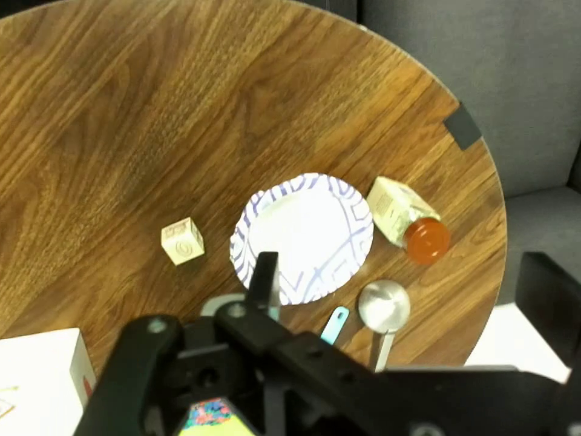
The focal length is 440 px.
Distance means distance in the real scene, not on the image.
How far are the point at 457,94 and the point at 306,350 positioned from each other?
3.896 feet

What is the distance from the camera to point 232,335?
0.11m

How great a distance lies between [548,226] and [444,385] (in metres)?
1.40

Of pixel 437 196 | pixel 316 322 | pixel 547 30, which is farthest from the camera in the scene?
pixel 547 30

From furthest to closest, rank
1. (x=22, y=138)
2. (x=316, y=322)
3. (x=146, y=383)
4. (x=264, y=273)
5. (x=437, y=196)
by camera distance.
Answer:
(x=316, y=322)
(x=437, y=196)
(x=22, y=138)
(x=264, y=273)
(x=146, y=383)

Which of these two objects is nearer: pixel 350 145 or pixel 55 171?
pixel 55 171

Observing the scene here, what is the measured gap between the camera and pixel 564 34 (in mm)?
1117

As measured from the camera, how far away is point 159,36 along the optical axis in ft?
1.20

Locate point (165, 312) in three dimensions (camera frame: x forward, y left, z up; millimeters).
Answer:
(499, 138, -104)

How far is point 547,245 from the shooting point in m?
1.29

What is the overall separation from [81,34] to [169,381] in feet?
1.11

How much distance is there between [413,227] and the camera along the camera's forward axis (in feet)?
1.32

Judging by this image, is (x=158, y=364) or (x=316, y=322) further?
(x=316, y=322)

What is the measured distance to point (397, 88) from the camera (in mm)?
435

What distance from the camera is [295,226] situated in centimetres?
47.2

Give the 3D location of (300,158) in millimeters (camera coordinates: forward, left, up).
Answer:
(446, -10, 60)

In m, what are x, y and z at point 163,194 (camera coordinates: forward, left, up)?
(0.432, 0.121, 0.023)

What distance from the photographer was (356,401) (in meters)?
0.08

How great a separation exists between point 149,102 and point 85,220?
5.12 inches

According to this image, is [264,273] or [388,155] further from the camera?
[388,155]

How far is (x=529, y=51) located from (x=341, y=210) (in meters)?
0.96

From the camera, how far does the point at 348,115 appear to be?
0.43 metres

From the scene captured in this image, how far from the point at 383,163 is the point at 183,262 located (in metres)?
0.23
